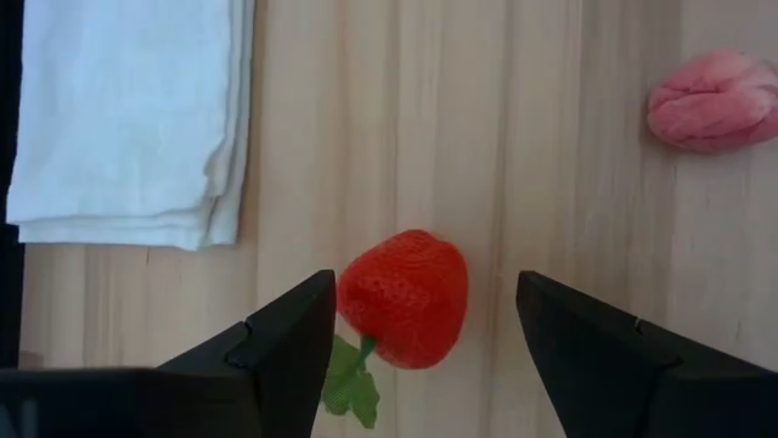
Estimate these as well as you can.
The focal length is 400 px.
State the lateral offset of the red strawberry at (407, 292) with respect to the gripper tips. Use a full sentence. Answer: The lateral shift required before the jaws line up with the red strawberry at (407, 292) is 6 mm left.
